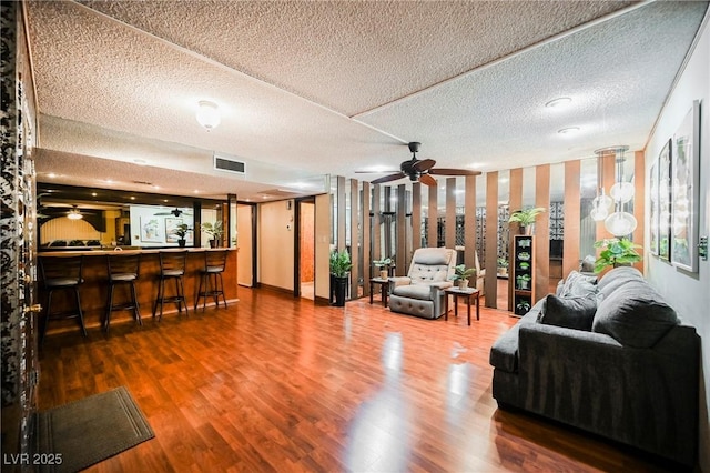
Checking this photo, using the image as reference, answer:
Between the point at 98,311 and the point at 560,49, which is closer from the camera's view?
the point at 560,49

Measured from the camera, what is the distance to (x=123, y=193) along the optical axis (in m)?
5.86

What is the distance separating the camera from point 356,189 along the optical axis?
6.46 m

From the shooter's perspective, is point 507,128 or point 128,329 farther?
point 128,329

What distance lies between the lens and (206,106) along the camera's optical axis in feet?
8.67

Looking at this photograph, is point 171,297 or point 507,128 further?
point 171,297

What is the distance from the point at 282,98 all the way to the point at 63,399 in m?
3.07

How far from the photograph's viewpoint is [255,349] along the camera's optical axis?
346 centimetres

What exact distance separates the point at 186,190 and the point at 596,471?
6.52m

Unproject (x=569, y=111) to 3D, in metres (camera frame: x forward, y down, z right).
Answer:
(2.86, -1.21, 2.07)

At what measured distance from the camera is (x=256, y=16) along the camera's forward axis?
5.37 ft

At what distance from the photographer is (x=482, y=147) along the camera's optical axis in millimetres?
4043

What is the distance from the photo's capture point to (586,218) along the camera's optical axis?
16.3 ft

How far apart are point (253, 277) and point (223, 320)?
297 centimetres

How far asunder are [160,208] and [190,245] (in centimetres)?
106

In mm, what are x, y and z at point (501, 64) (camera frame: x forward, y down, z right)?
(2092, -1213, 1040)

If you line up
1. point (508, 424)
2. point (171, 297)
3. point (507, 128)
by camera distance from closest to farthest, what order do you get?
point (508, 424) → point (507, 128) → point (171, 297)

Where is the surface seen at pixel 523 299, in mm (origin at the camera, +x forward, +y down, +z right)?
(4980, 1056, 2832)

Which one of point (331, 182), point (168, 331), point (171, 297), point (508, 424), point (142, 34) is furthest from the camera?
point (331, 182)

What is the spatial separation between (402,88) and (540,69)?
1.00 metres

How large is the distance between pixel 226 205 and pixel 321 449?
5.51 m

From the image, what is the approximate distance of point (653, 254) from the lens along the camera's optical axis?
315 centimetres

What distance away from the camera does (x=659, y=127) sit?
298 centimetres
